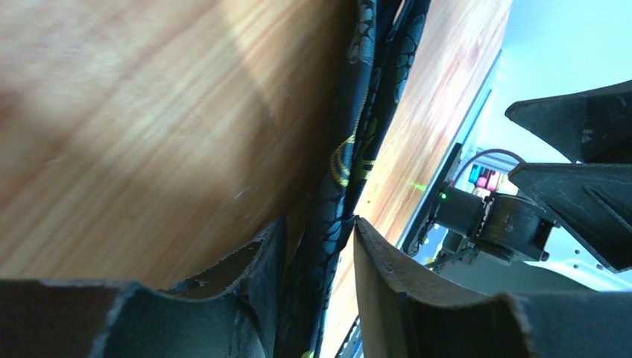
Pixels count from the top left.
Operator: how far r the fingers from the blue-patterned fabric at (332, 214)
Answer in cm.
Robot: 1.1 cm
